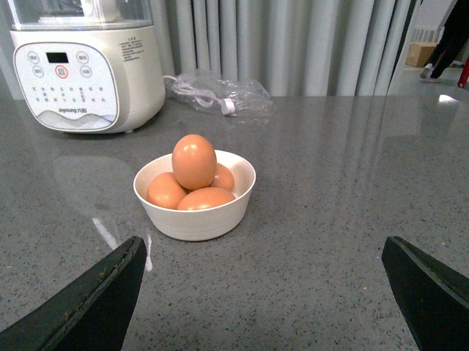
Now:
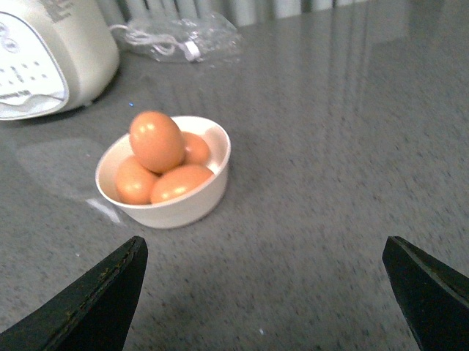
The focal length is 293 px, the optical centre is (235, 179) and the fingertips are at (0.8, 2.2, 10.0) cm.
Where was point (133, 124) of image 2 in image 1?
[178, 142]
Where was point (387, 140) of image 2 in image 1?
[394, 204]
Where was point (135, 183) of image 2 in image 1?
[165, 193]
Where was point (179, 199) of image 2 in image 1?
[204, 210]
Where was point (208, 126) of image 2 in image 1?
[237, 160]
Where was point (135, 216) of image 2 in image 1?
[158, 221]
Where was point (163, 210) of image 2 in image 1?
[187, 217]
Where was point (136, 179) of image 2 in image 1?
[167, 190]
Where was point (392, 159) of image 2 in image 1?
[398, 219]
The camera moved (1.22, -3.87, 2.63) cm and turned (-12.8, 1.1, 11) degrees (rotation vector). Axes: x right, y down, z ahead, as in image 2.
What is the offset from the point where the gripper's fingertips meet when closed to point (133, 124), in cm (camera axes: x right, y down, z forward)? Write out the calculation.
Match in image 1: (178, 142)
Lens distortion: small
Without the rotation = (178, 142) rotated by (12.8, -1.1, -11) degrees = (156, 86)
Parallax in y = 86 - 124 = -38 px
Pixels from centre = 86 - 179 = -93 px
Depth = (focal length * move down - pixels from centre * move ahead) / parallax = (293 * (-3.87) - (-93) * 2.63) / (-38) = (-1133.91 - (-244.59)) / (-38) = -889.32 / (-38) = 23.4 cm
Right of the camera = (x - centre x) * depth / focal length = (133 - 235) * 23.4 / 293 = -8.1 cm
Down from the camera = (y - centre y) * depth / focal length = (124 - 179) * 23.4 / 293 = -4.4 cm
From the fingertips = (right, down, depth) - fingertips = (-8.1, -4.4, 23.4) - (0.8, 2.2, 10.0) = (-8.9, -6.6, 13.4) cm
Between the fingers? no
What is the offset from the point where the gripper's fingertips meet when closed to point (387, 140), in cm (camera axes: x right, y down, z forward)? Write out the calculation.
Match in image 1: (394, 204)
Lens distortion: small
Without the rotation = (394, 204) rotated by (12.8, -1.1, -11) degrees = (385, 108)
Parallax in y = 108 - 140 = -32 px
Pixels from centre = 108 - 179 = -71 px
Depth = (focal length * move down - pixels from centre * move ahead) / parallax = (293 * (-3.87) - (-71) * 2.63) / (-32) = (-1133.91 - (-186.73)) / (-32) = -947.18 / (-32) = 29.6 cm
Right of the camera ~ 15.6 cm
Down from the camera ~ -4.0 cm
From the fingertips = (right, down, depth) - fingertips = (15.6, -4.0, 29.6) - (0.8, 2.2, 10.0) = (14.8, -6.2, 19.6) cm
Between the fingers? no
